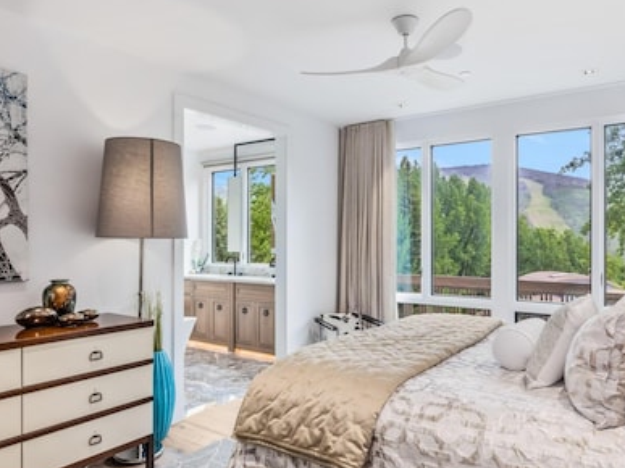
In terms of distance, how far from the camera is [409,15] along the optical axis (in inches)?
105

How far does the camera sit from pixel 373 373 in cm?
204

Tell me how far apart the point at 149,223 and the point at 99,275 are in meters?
0.57

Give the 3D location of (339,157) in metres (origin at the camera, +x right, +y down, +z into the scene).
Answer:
(0.31, -0.83, 5.42)

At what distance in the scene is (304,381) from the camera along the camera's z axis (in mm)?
2086

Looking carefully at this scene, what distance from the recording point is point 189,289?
21.0ft

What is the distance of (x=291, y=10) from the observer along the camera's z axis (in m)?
2.70

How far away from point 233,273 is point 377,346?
13.9 ft

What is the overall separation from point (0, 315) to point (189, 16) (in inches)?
75.4

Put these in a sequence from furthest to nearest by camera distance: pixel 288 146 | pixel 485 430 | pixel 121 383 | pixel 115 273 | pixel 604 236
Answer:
1. pixel 288 146
2. pixel 604 236
3. pixel 115 273
4. pixel 121 383
5. pixel 485 430

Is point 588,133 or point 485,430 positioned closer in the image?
point 485,430

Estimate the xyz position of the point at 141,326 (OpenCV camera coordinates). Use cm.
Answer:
(-94, 52, 286)

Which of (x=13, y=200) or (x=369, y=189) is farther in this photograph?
(x=369, y=189)

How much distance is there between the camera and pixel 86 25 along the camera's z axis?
2.98 m

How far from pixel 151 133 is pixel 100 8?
92 centimetres

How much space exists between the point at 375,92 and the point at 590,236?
2171 mm

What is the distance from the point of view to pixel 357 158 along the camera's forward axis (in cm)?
524

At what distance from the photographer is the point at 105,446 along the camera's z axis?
270 centimetres

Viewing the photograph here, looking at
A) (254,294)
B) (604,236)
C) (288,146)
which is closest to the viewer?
(604,236)

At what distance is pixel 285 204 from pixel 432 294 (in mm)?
1728

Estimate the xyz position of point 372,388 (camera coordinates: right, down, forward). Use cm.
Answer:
(24, 60, 194)

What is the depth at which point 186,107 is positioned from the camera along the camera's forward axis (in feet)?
12.4

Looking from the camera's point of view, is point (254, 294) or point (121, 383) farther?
point (254, 294)
